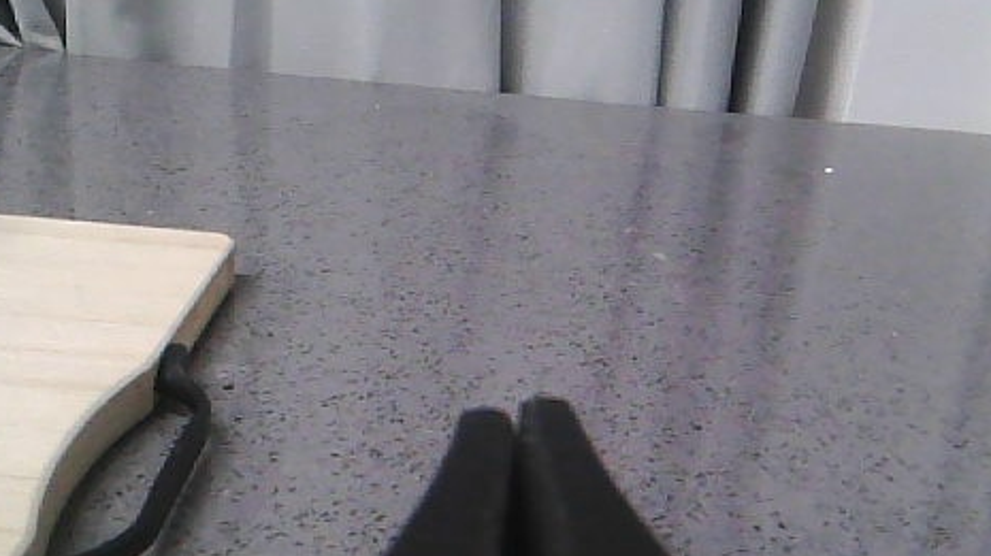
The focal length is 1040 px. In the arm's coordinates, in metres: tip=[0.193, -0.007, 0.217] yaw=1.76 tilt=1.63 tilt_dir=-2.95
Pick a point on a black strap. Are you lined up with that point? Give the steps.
Black strap: pixel (154, 518)
Spot straight below the gripper: below the picture
Offset right in the picture: about -0.083 m
Offset up in the picture: about 0.115 m
Picture right, in the arm's axes = (cos(yaw), sin(yaw)) = (cos(1.76), sin(1.76)) = (-0.188, 0.982)
Picture up, in the arm's axes = (-sin(yaw), cos(yaw)) = (-0.982, -0.188)
Move = offset right * picture right + offset up * picture up = -0.083 * (-0.188, 0.982) + 0.115 * (-0.982, -0.188) = (-0.097, -0.103) m
Target = tip + move = (0.193, -0.007) + (-0.097, -0.103) = (0.096, -0.110) m
Distance to move = sqrt((-0.097)^2 + (-0.103)^2) = 0.141 m
Lined up (within 0.02 m)? 0.141 >= 0.02, so no
